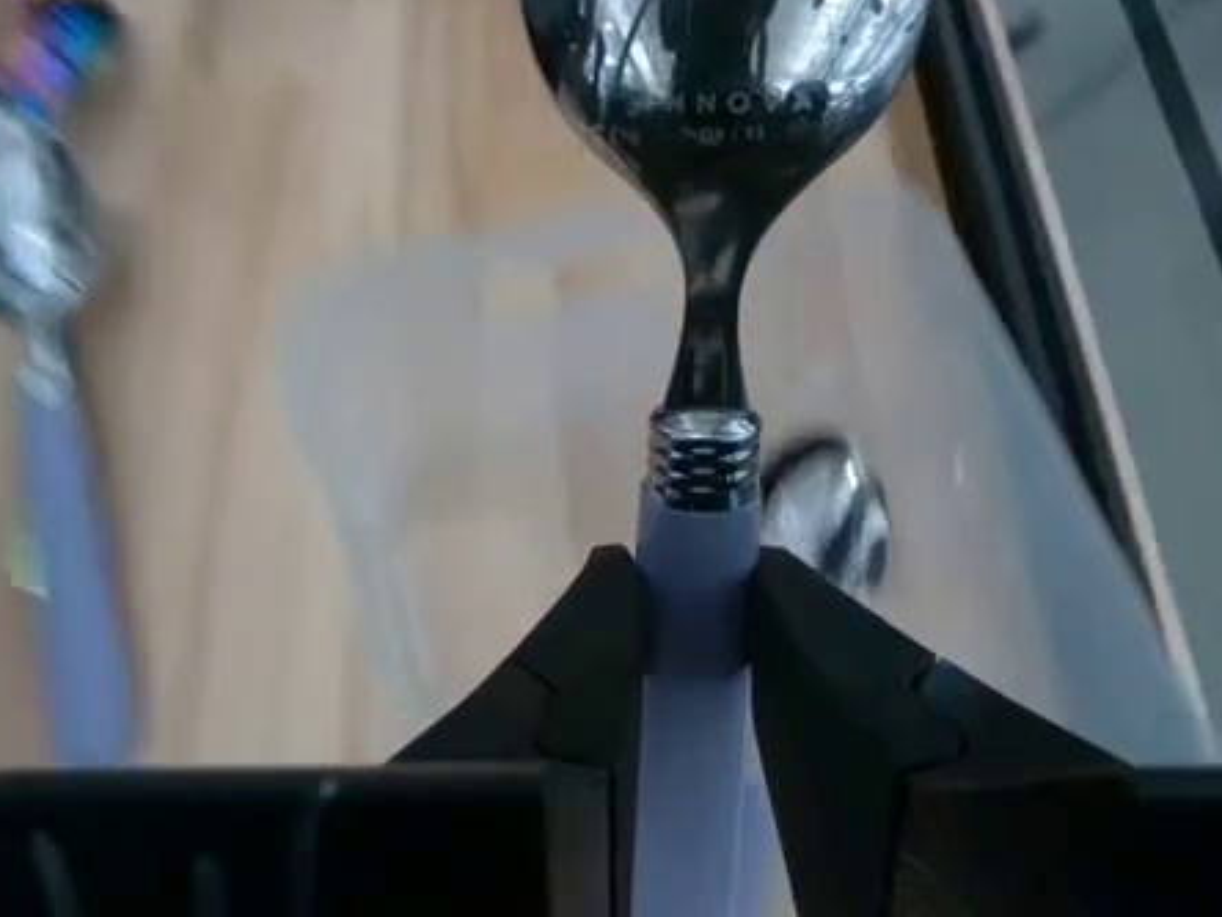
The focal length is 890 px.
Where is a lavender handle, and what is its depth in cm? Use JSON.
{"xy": [67, 508], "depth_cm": 21.2}
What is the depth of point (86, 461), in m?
0.218
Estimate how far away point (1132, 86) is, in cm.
156.9
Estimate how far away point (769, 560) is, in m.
0.101
